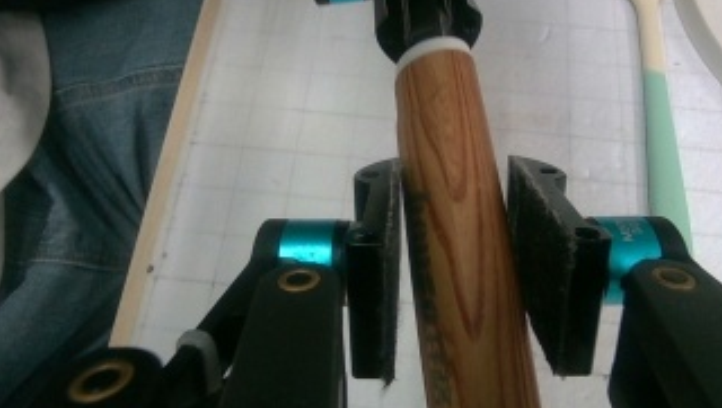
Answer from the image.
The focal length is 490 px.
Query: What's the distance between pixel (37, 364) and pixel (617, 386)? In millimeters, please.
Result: 300 mm
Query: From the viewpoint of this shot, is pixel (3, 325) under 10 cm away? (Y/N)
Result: N
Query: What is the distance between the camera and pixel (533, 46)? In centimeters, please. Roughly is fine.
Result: 22 cm
